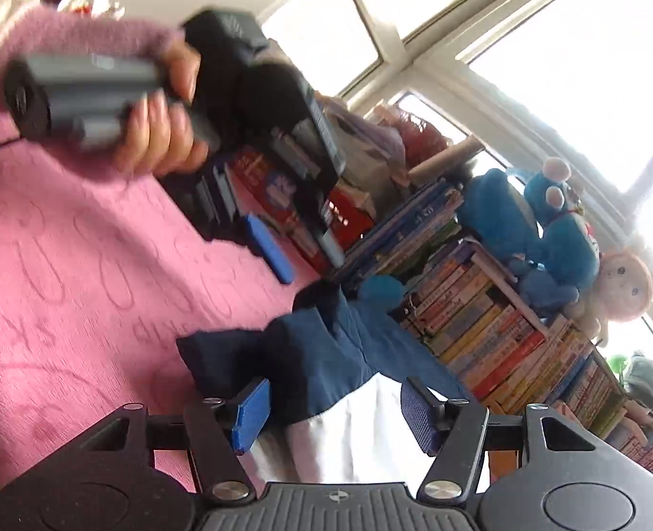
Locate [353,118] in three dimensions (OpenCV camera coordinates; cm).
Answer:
(5.1, -28.8, 66.5)

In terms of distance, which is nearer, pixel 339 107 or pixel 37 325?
pixel 37 325

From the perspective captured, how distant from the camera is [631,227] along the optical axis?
1.992 ft

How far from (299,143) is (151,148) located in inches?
3.58

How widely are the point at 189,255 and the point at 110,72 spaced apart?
0.680 ft

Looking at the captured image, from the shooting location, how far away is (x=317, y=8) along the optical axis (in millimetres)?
661

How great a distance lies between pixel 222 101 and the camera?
0.624 feet

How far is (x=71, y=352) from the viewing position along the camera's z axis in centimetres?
13.5

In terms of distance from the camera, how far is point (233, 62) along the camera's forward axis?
0.590 feet

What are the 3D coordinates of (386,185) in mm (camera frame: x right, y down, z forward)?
(109, -146, 644)

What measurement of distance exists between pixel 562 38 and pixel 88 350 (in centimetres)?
138.5

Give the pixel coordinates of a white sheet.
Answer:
[354, 445]

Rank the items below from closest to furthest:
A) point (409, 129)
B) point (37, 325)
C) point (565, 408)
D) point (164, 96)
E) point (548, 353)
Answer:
1. point (37, 325)
2. point (164, 96)
3. point (565, 408)
4. point (548, 353)
5. point (409, 129)

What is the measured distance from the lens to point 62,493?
1.66 inches

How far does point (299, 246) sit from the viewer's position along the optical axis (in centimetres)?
67.2

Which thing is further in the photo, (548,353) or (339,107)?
(339,107)

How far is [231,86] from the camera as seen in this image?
0.187 m

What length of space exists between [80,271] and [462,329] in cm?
60.9
